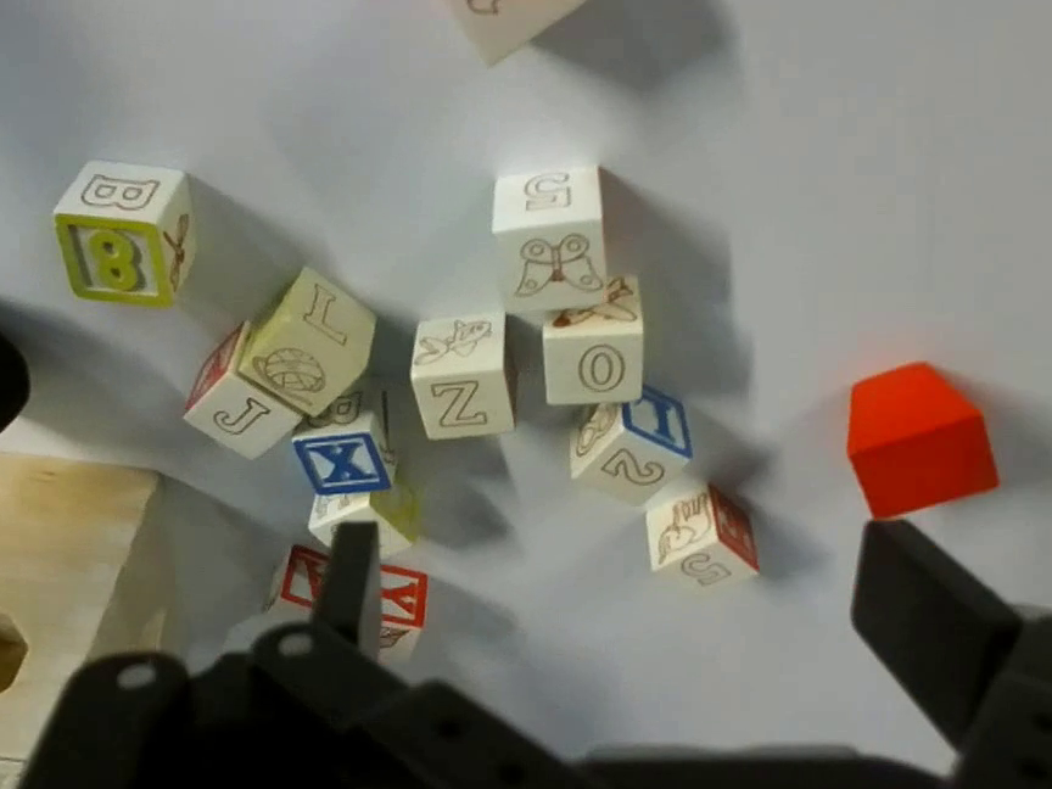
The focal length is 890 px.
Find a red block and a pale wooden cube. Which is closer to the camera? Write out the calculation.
Red block: pixel (921, 454), depth ≈ 28.7 cm
Pale wooden cube: pixel (126, 223), depth ≈ 25.2 cm
Depths: 25.2 < 28.7
Closer: pale wooden cube
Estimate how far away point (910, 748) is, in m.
0.497
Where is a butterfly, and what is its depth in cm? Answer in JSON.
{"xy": [559, 263], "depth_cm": 25.5}
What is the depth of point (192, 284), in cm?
30.5
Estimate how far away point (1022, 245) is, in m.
0.275
